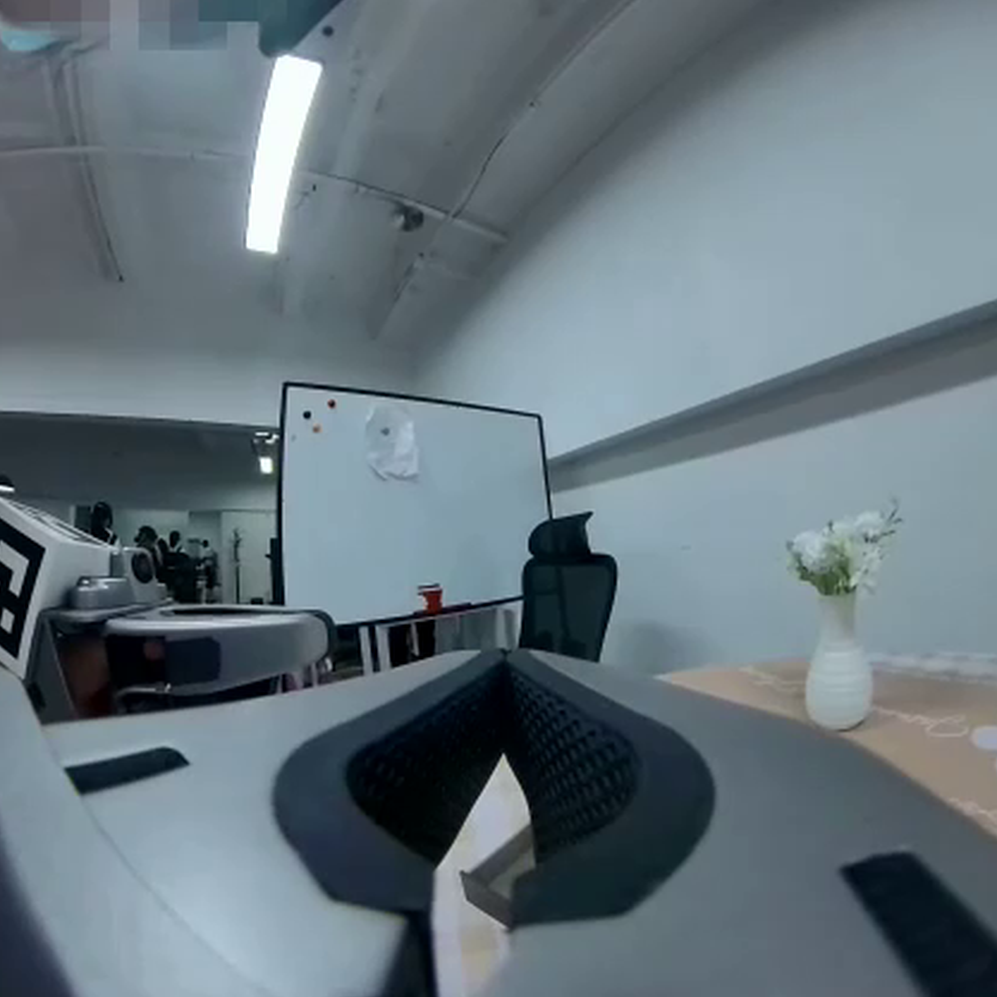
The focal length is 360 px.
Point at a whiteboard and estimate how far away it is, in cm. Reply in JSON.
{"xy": [362, 539], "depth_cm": 124.9}
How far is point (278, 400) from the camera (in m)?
2.700
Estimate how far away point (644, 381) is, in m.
1.360
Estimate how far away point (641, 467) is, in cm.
153.3
